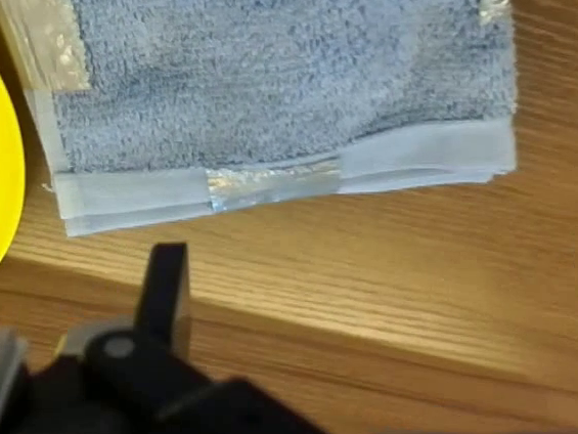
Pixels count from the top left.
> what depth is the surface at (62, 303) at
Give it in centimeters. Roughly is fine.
It's 33cm away.
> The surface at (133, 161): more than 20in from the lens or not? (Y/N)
N
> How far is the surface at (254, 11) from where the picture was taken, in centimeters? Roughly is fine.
25cm from the camera.
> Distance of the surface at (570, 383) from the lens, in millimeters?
Looks like 360mm.
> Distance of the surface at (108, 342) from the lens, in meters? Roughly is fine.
Roughly 0.11m.
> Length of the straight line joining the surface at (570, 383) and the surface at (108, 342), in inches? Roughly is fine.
approx 12in
